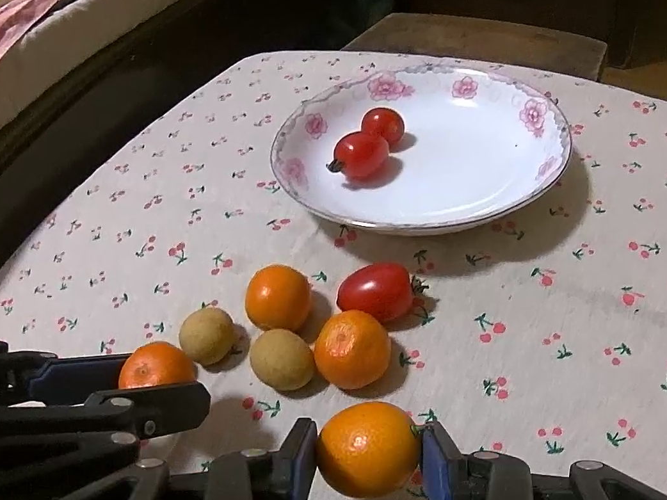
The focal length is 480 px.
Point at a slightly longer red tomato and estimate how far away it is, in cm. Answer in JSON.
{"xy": [377, 290], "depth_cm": 22.3}
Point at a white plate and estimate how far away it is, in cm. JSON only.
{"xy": [488, 143], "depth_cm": 30.2}
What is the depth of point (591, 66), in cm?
39.1
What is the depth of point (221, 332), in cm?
23.1
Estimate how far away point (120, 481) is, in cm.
7.9
